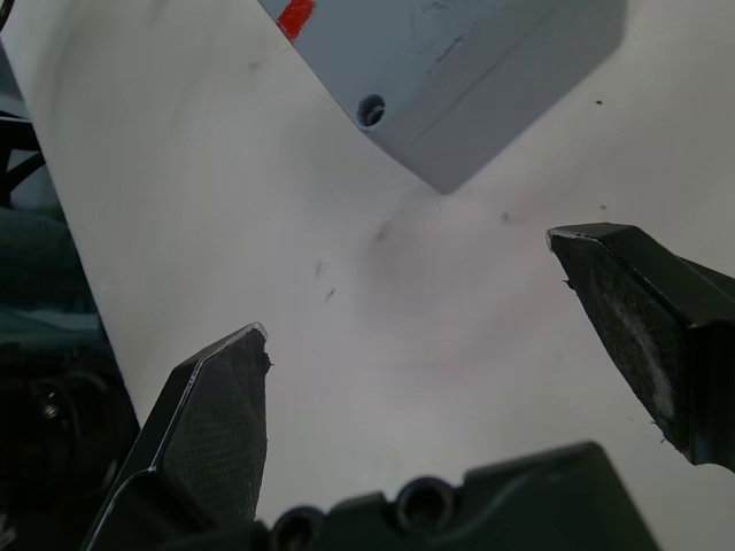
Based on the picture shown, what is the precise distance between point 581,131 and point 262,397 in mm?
117

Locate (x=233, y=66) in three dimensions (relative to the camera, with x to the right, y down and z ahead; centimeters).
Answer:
(-6.2, -9.5, 20.2)

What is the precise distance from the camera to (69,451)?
10.31 inches

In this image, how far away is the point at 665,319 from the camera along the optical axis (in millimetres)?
64

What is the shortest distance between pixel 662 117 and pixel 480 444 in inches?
4.20

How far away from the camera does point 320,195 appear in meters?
0.17

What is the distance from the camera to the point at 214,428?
0.247 ft

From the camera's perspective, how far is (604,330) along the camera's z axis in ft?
0.28

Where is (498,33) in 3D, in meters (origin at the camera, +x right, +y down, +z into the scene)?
(0.029, -0.055, 0.101)

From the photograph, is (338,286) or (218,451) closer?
(218,451)

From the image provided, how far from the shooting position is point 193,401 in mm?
73

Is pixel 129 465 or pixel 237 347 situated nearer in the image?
pixel 129 465

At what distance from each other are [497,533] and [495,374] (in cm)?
9.0

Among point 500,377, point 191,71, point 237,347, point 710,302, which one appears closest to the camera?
point 710,302

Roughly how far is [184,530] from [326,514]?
0.89 inches

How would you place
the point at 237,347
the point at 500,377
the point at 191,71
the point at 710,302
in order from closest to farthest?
1. the point at 710,302
2. the point at 237,347
3. the point at 500,377
4. the point at 191,71

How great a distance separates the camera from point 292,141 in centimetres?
17.7

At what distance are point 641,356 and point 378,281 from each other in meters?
0.09

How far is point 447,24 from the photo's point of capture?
98 millimetres

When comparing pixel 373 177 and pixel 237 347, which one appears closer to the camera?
pixel 237 347

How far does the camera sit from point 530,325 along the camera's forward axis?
129 millimetres

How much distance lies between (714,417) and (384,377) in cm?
9.3

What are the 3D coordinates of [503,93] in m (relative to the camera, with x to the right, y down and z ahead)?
(0.036, -0.048, 0.118)
